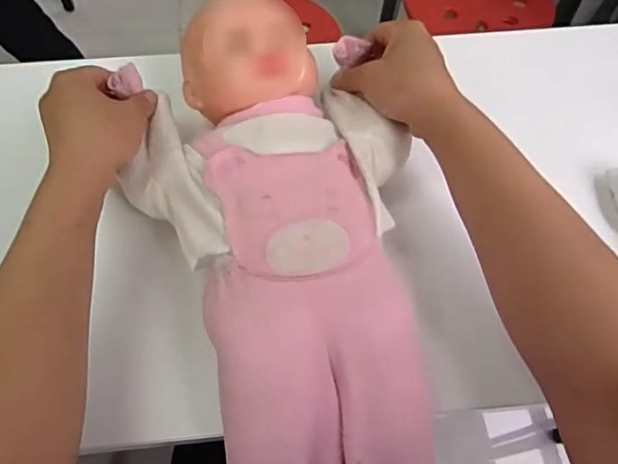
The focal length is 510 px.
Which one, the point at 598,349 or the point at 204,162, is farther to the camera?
the point at 204,162

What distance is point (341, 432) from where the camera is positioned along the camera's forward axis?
13.67 inches

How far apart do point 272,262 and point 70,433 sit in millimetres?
168

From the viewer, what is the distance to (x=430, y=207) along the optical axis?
1.511ft

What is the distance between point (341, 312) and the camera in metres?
0.349

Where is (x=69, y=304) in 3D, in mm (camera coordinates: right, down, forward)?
(-154, 47, 319)

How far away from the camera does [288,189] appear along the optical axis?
0.381 meters

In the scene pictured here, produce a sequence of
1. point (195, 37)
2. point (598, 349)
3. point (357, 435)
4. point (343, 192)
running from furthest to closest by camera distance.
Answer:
point (195, 37) > point (343, 192) > point (357, 435) > point (598, 349)

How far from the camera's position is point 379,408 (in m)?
0.345

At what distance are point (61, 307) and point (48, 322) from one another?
0.045 ft

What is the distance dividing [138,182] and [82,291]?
0.115 m

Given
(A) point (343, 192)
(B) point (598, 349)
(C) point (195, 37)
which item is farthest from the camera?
(C) point (195, 37)

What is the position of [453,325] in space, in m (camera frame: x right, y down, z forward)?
(0.121, 0.079, 0.432)

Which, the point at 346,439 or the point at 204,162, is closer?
the point at 346,439

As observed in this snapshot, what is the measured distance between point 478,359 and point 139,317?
281 mm

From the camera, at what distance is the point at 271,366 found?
326 millimetres

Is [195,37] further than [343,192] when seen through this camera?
Yes

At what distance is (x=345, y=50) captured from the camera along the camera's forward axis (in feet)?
1.566

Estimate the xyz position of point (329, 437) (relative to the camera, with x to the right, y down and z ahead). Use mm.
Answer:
(14, 143, 347)

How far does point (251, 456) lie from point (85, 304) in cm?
15.1

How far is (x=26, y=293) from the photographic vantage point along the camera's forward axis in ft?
0.980

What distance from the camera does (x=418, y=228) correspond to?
18.04 inches

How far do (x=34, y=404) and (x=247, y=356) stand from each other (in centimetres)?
12.8
